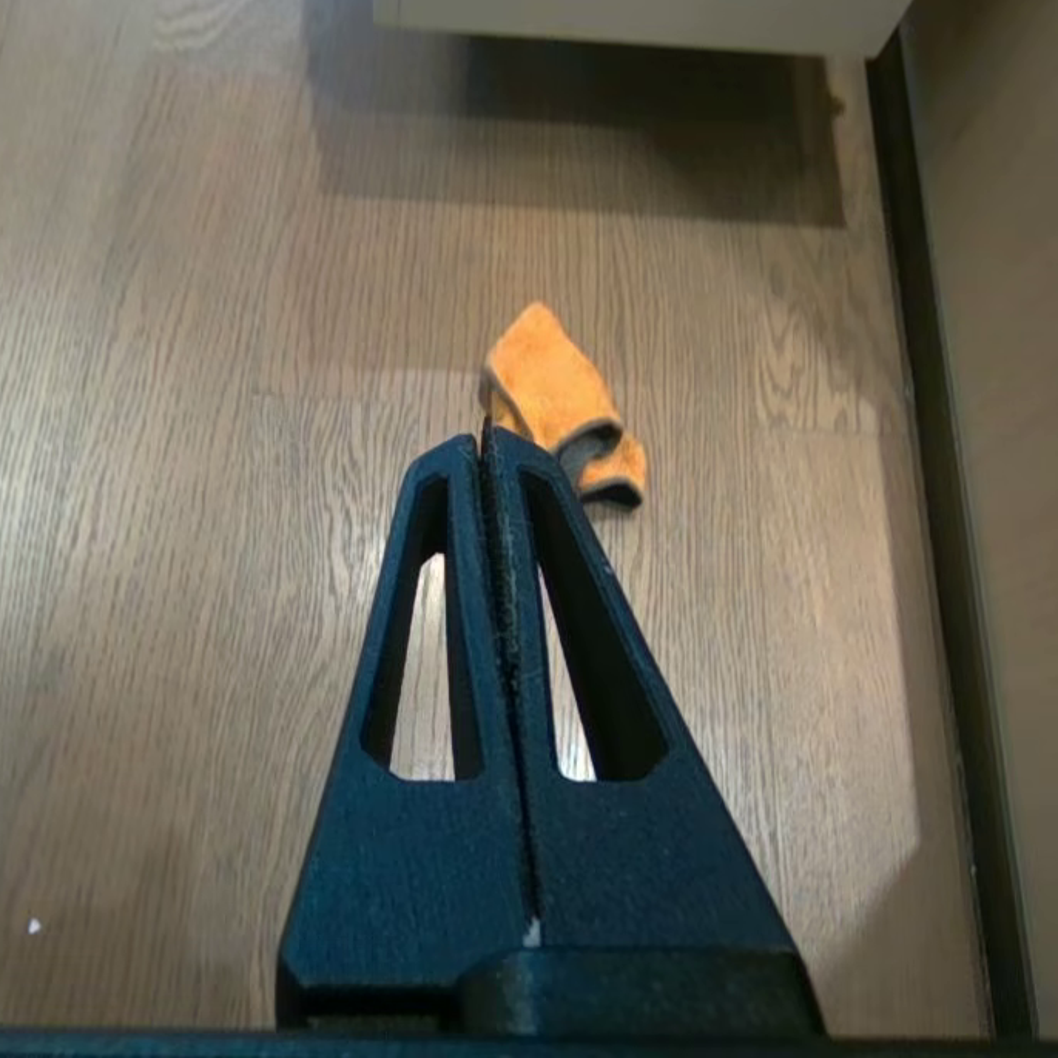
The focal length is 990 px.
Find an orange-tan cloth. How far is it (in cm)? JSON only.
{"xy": [552, 404], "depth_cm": 70.7}
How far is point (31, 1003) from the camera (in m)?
0.606
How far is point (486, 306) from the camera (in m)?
0.783
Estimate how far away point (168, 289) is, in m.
0.781
